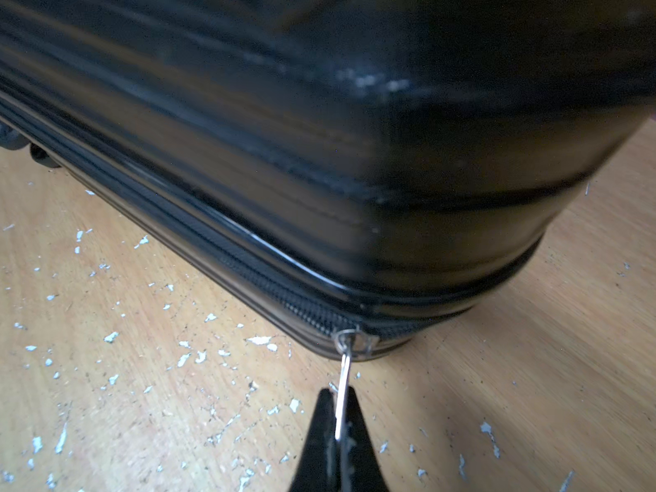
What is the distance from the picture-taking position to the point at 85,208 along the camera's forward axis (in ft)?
0.838

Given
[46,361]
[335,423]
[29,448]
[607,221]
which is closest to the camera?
[335,423]

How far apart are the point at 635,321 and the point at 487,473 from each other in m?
0.153

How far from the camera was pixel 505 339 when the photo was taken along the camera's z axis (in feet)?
0.638

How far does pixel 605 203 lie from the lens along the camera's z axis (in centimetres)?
26.0

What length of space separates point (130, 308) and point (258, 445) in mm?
134

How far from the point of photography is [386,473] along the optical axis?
0.512ft

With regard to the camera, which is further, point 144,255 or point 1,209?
point 1,209

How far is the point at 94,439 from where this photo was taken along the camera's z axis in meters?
0.165

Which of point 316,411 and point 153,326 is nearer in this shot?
point 316,411

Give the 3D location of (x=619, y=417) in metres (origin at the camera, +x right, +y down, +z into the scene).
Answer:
(0.175, 0.097, 0.171)

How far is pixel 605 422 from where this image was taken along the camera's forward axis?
0.558 ft

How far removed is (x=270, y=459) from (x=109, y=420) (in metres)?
0.104

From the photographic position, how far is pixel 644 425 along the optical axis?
0.169 meters

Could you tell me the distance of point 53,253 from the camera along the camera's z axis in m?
0.231

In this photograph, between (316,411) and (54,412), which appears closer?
(316,411)

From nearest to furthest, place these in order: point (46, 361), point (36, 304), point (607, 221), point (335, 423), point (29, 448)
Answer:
1. point (335, 423)
2. point (29, 448)
3. point (46, 361)
4. point (36, 304)
5. point (607, 221)

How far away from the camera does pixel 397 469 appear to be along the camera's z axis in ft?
0.514

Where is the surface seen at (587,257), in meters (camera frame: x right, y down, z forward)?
(0.211, 0.009, 0.230)

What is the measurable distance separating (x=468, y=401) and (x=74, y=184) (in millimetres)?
383

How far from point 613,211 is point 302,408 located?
0.311 m

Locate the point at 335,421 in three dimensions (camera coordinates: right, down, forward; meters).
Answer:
(0.002, 0.047, 0.080)

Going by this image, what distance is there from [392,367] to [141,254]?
0.707 feet
